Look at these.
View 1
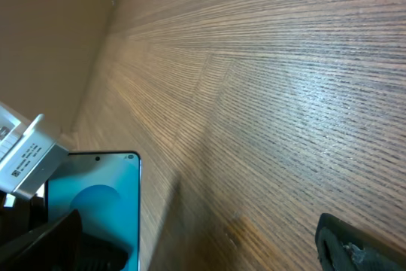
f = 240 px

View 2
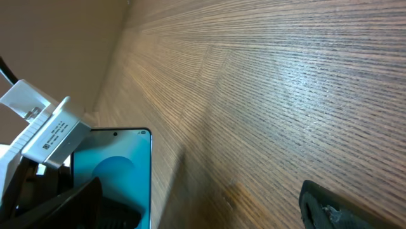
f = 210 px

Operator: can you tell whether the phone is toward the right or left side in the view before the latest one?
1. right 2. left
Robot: 2
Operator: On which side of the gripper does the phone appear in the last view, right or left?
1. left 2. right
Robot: 1
